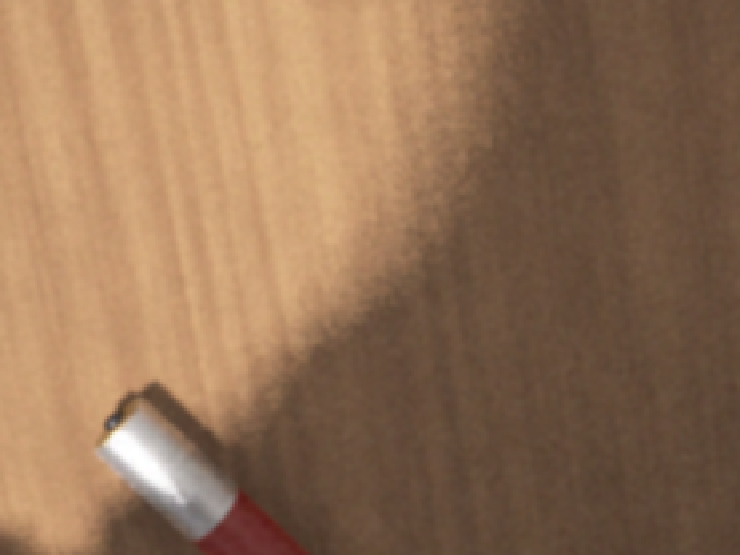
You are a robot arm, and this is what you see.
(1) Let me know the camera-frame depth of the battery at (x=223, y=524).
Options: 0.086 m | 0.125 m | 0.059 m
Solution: 0.125 m
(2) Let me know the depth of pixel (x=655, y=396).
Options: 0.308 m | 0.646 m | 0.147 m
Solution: 0.147 m
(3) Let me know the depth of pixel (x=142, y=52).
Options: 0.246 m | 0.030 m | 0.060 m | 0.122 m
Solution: 0.122 m
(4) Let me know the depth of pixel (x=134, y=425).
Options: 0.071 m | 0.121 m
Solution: 0.121 m
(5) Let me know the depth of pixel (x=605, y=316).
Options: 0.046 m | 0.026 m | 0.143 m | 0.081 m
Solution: 0.143 m
